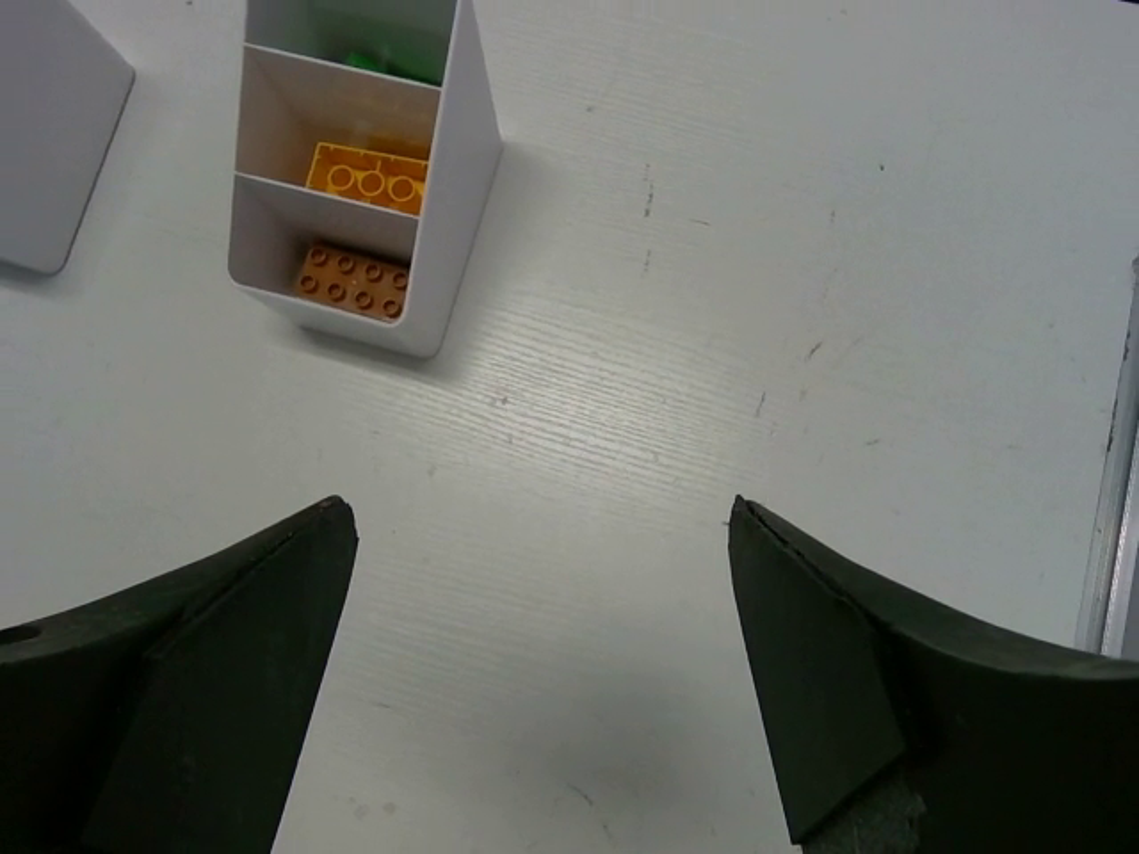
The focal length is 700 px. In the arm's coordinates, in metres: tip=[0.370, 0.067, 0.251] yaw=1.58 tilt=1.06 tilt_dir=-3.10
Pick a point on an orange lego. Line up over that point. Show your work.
Orange lego: at (353, 173)
Going straight down, the gripper lands at: (580, 543)
Error right in the image: about -0.115 m
Error up in the image: about 0.185 m
Image right, in the arm's axes = (cos(yaw), sin(yaw)) = (cos(1.58), sin(1.58)) = (-0.009, 1.000)
Image up, in the arm's axes = (-sin(yaw), cos(yaw)) = (-1.000, -0.009)
Move = error right * image right + error up * image up = -0.115 * (-0.009, 1.000) + 0.185 * (-1.000, -0.009) = (-0.184, -0.117) m
Target = tip + move = (0.370, 0.067) + (-0.184, -0.117) = (0.186, -0.050) m
Distance to move = sqrt((-0.184)^2 + (-0.117)^2) = 0.218 m
Already lined up (within 0.02 m)? 0.218 >= 0.02, so no
